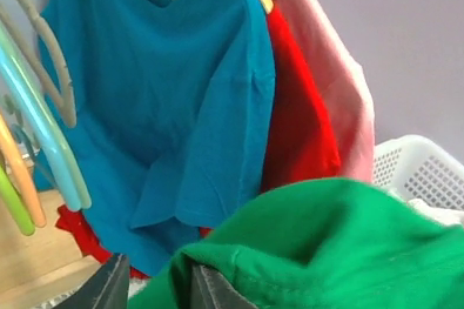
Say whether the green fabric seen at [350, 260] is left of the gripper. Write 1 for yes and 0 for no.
0

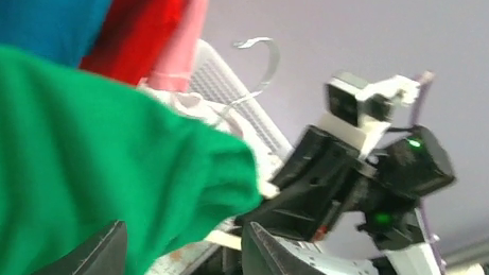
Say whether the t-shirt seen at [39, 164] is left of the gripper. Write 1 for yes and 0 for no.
1

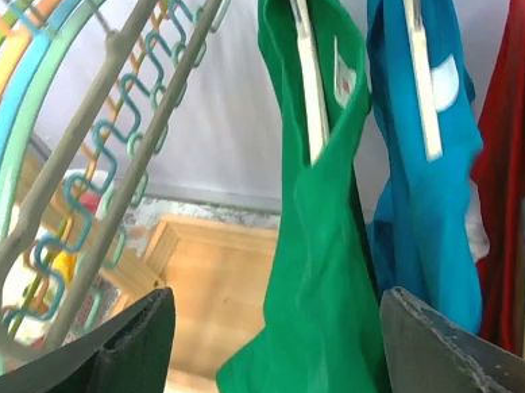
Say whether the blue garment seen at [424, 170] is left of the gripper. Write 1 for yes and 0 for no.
0

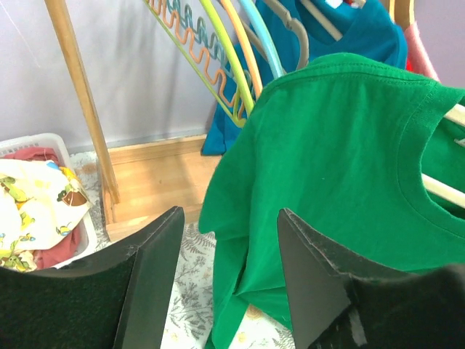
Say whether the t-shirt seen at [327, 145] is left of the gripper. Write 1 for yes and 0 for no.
0

